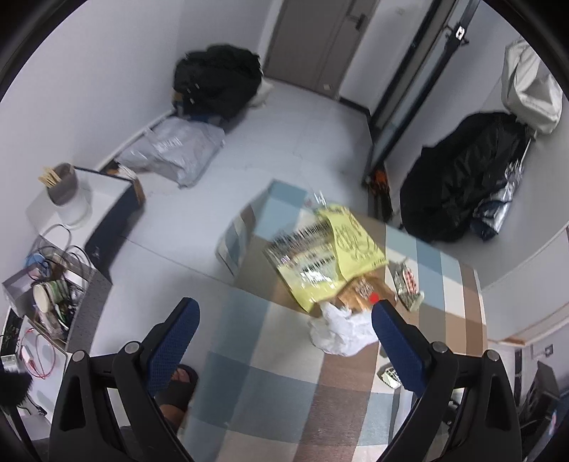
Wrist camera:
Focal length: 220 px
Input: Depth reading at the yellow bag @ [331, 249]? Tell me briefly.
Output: Roughly 21.7 centimetres from the viewpoint.
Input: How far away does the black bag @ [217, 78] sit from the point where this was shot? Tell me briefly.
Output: Roughly 68.3 centimetres.
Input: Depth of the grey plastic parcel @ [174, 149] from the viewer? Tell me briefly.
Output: Depth: 67.3 centimetres.
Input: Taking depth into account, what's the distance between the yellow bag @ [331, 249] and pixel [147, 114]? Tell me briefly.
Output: About 103.5 centimetres, straight-line.
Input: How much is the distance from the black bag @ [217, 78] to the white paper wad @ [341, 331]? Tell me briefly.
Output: ~96.0 centimetres
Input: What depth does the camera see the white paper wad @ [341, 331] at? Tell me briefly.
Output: Approximately 16.2 centimetres.
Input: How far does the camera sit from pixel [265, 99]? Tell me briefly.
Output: Maybe 124.3 centimetres.
